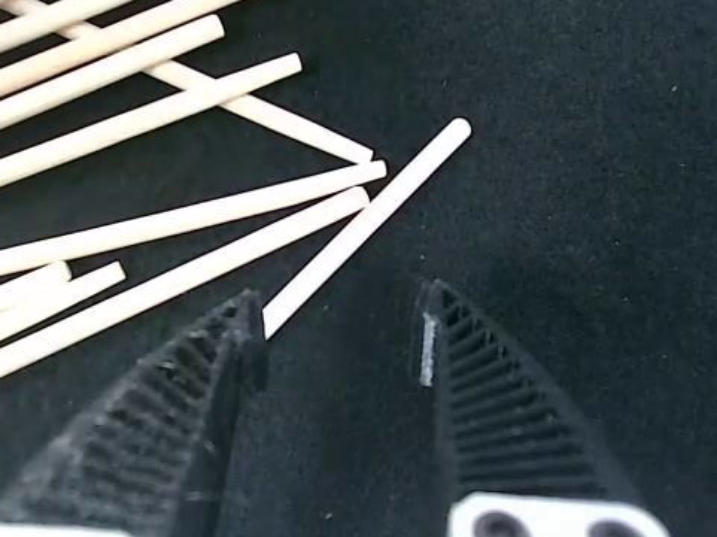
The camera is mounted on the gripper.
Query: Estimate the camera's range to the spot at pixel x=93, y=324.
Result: 15.5 centimeters
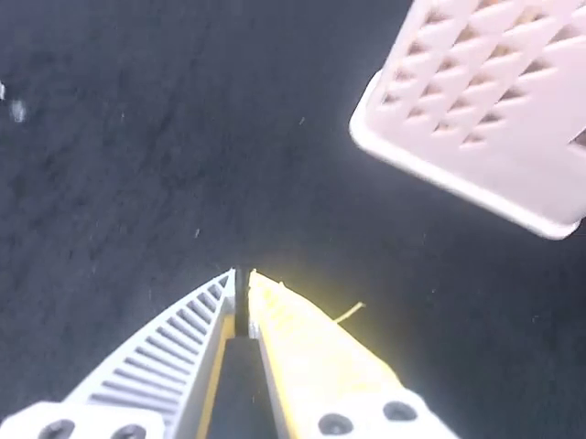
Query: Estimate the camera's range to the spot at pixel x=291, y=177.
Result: 23.1 centimeters
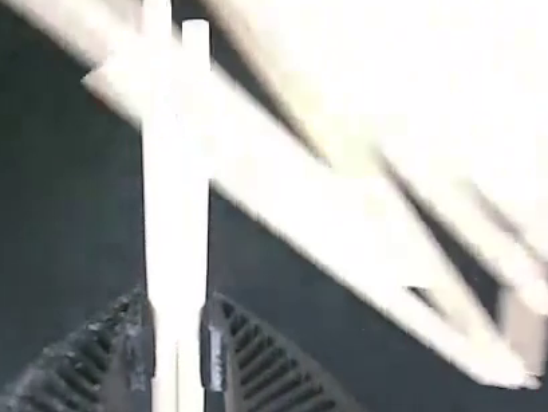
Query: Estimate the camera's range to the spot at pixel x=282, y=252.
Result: 21.6 centimeters
